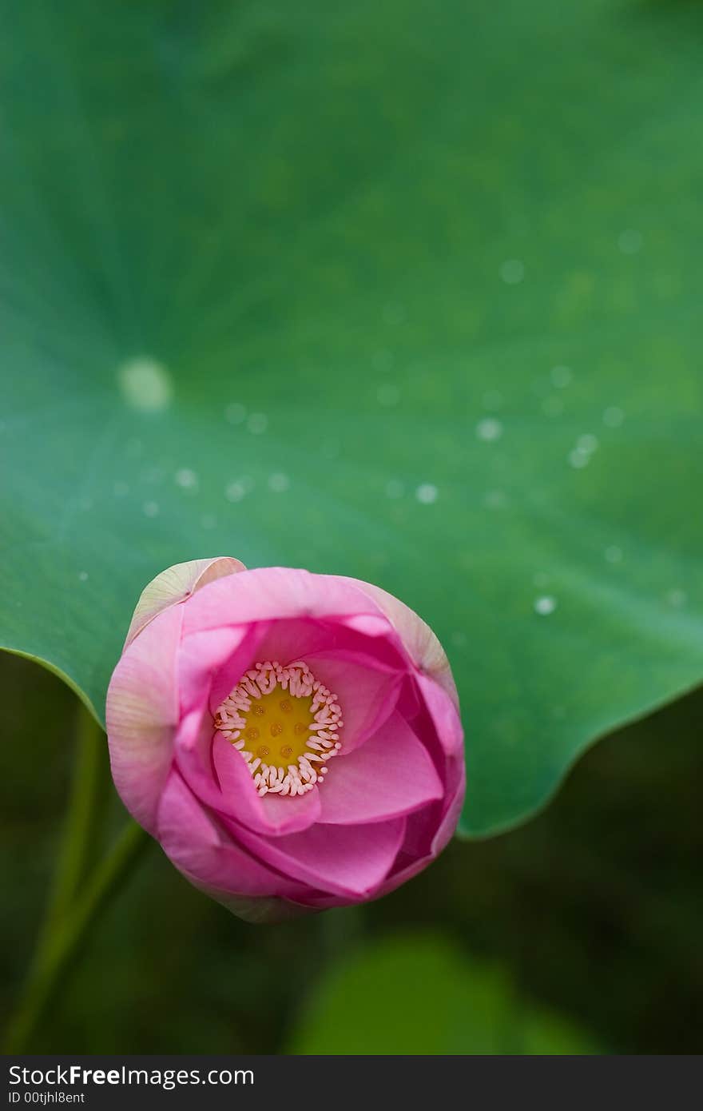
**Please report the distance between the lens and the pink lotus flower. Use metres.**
0.442 meters

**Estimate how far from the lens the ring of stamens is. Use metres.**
0.441 meters

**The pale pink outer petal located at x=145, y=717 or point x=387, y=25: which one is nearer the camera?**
The pale pink outer petal located at x=145, y=717

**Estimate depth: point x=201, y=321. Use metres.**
0.626 meters

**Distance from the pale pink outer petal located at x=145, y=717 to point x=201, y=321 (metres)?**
0.259 meters

